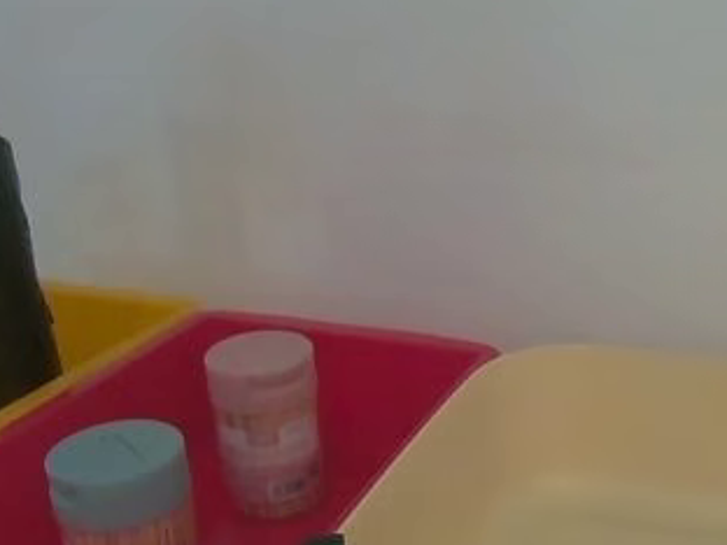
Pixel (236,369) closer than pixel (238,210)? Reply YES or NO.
YES
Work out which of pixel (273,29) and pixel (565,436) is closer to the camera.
pixel (565,436)
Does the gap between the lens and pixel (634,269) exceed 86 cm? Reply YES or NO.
NO
